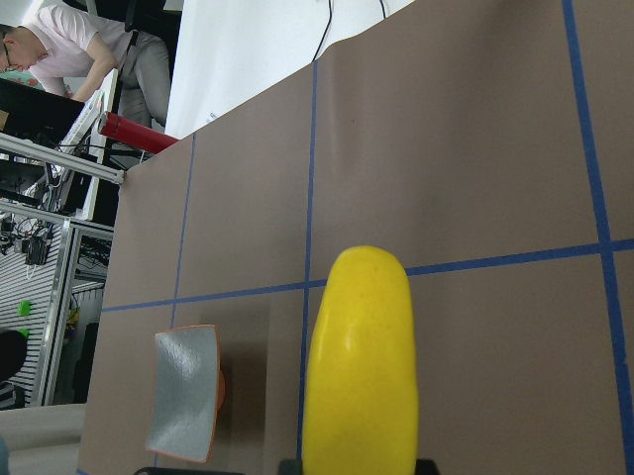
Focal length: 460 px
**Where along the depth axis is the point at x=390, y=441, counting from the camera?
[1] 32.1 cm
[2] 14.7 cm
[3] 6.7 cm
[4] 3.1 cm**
2

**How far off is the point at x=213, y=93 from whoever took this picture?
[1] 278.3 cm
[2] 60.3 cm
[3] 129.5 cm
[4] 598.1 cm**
3

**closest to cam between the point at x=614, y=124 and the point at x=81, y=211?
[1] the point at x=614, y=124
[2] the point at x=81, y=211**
1

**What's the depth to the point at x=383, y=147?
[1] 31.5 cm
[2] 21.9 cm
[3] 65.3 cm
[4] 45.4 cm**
3

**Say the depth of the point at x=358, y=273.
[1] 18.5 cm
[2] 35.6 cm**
1

